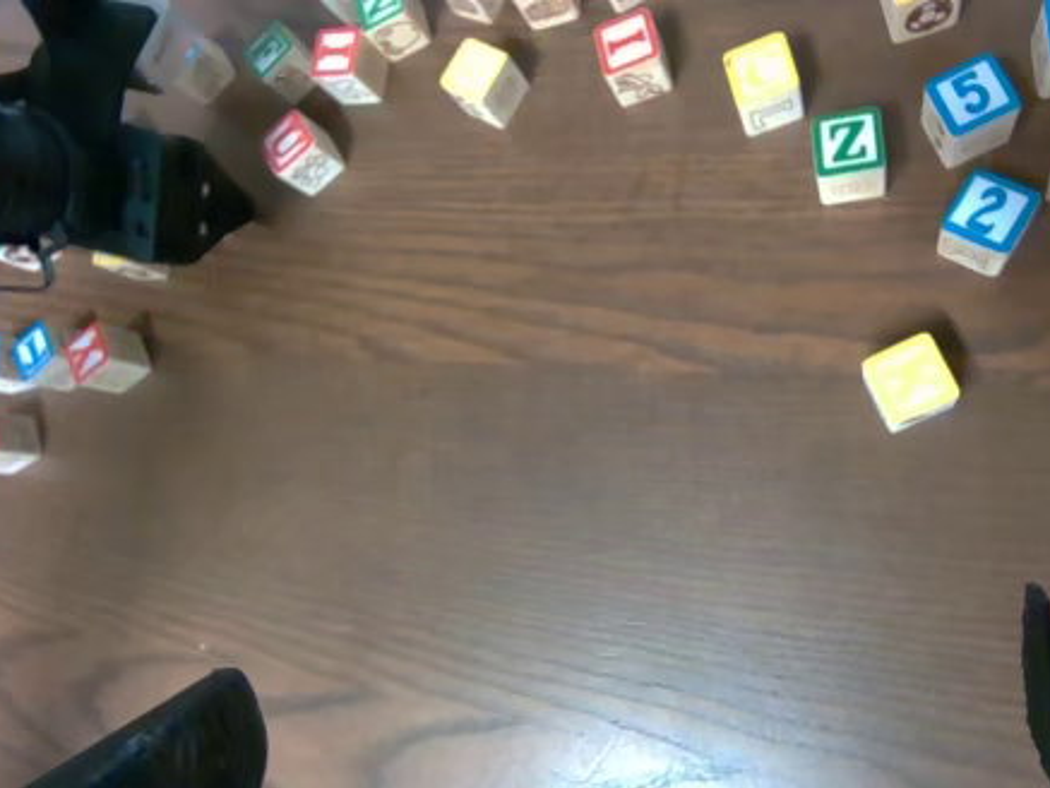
Width across the plain yellow cube @ (911, 385), please. Reply in plain English. -> Approximately 3.2 cm.
In the actual world, the plain yellow cube @ (911, 385) is how far from the red-lettered block @ (630, 46)? Reply in plain English. -> 21.5 cm or so.
Camera distance of the red-lettered block @ (630, 46)? Reply in plain English. -> I'd estimate 38.4 cm.
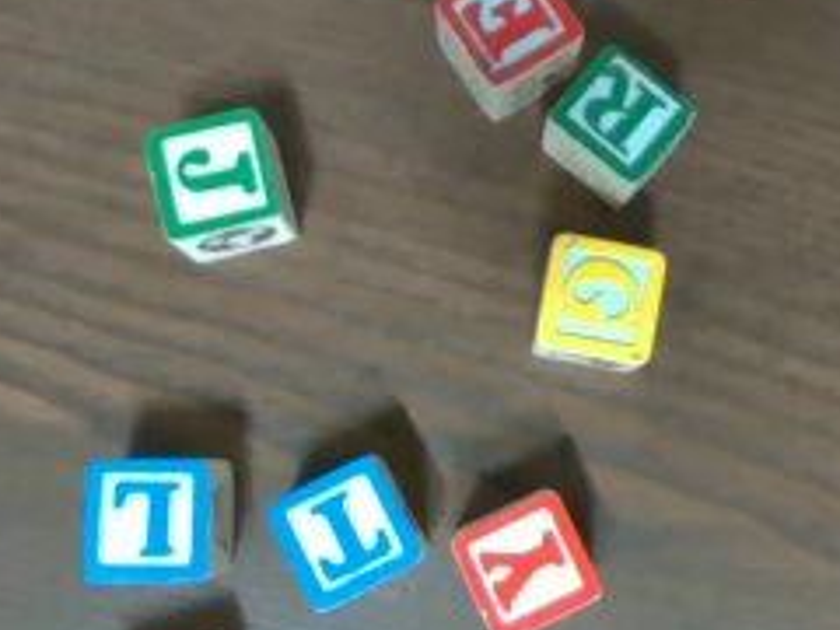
Width across the red-lettered block @ (526, 561), please. Reply in plain English. -> Approximately 3.0 cm.
Camera distance of the red-lettered block @ (526, 561)? Reply in plain English. -> I'd estimate 28.7 cm.
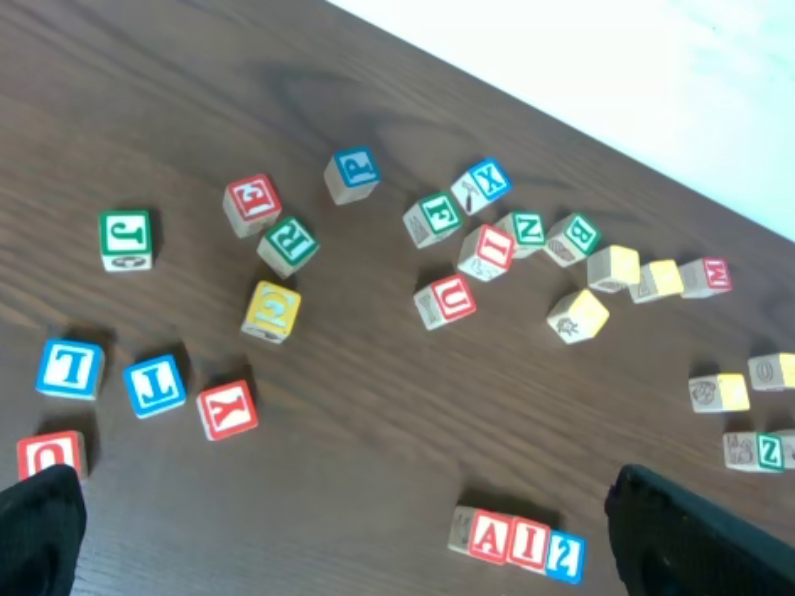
Width across the cube @ (350, 176), please. Reply in plain English. -> Approximately 3.9 cm.
Camera distance of the cube @ (350, 176)? Reply in plain English. -> I'd estimate 40.2 cm.
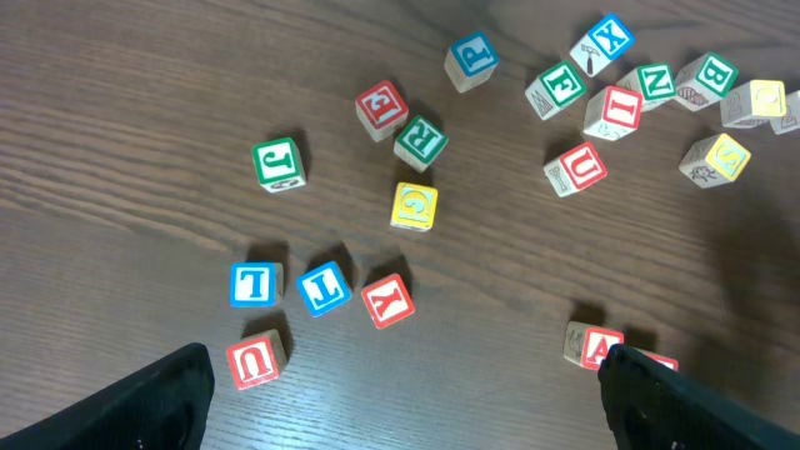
Camera distance of the red-lettered block @ (388, 299)? Reply in plain English. -> I'd estimate 28.7 cm.
